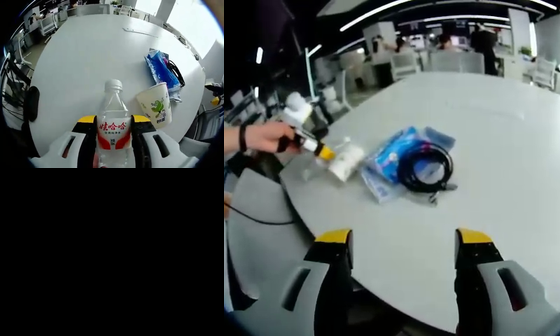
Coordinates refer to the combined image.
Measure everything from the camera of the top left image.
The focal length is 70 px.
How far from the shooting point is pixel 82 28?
0.31 metres

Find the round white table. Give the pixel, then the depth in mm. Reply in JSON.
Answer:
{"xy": [84, 56], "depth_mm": 200}

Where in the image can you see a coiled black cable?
[175,72]

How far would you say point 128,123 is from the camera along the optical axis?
0.285 ft

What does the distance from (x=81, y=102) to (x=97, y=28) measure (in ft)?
1.28

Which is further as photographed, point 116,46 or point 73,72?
point 116,46

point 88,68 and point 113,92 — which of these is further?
point 88,68

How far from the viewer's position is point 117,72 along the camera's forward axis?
0.618ft

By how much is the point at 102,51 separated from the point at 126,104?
17.1cm

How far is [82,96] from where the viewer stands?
0.15m

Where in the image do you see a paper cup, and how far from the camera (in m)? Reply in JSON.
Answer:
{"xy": [156, 104], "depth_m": 0.105}

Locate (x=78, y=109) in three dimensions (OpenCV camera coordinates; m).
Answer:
(-0.073, 0.053, 0.133)

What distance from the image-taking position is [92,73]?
0.18 meters

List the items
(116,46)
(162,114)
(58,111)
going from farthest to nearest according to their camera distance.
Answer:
(116,46) > (58,111) > (162,114)

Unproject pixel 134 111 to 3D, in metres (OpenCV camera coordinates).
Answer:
(0.043, 0.060, 0.149)

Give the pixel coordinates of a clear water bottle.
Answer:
(113, 129)

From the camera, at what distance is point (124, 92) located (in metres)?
0.17

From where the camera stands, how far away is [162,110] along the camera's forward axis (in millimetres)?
100

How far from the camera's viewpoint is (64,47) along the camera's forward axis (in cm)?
21.4

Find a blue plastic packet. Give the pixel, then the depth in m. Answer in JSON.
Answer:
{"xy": [162, 69], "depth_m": 0.176}

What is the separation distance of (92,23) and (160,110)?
0.56 meters

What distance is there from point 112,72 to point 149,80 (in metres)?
0.10
